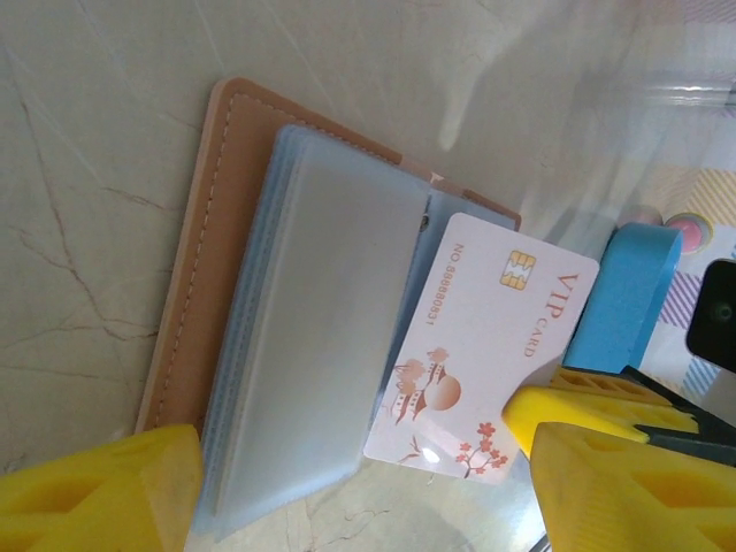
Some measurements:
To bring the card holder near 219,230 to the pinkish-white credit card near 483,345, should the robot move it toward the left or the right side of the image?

right

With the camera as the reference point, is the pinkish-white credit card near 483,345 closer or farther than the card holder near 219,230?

farther

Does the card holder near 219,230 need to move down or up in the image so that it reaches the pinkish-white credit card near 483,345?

down

